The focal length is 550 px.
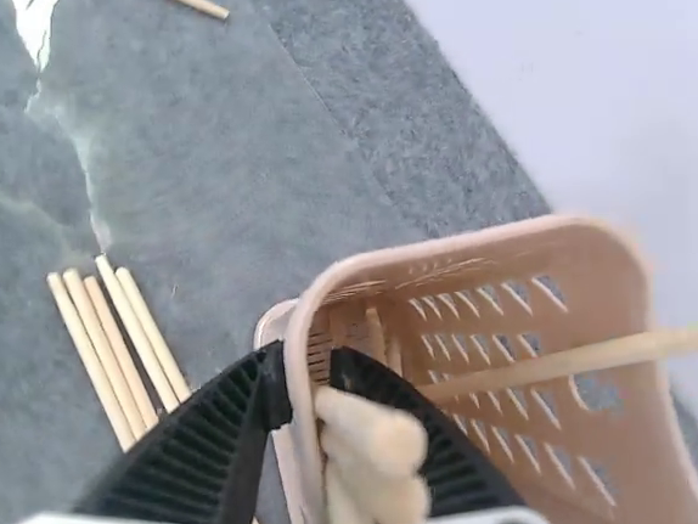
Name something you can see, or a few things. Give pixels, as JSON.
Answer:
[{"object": "beige slotted plastic basket", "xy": [495, 309]}]

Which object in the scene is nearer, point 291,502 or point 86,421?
point 86,421

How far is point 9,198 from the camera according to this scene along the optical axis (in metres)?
0.225

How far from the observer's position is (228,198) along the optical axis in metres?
0.266

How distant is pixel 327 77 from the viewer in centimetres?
30.3

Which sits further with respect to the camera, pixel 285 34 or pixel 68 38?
pixel 285 34

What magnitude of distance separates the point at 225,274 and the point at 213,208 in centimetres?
3.2

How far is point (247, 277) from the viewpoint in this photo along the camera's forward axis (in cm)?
26.5

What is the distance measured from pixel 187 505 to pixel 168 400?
0.165 m

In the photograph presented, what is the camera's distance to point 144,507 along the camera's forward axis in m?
0.080

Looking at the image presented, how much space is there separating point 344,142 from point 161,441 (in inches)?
9.12

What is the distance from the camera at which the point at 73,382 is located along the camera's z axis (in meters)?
0.224

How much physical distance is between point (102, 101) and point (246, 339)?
12.8 cm

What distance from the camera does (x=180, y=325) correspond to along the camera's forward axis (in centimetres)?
24.7

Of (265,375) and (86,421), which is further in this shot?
(86,421)

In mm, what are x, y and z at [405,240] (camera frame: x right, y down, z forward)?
(31, -12, 306)

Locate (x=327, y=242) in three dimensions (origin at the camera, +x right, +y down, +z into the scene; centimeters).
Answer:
(-1.1, -1.0, 28.6)

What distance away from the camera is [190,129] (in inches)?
10.39
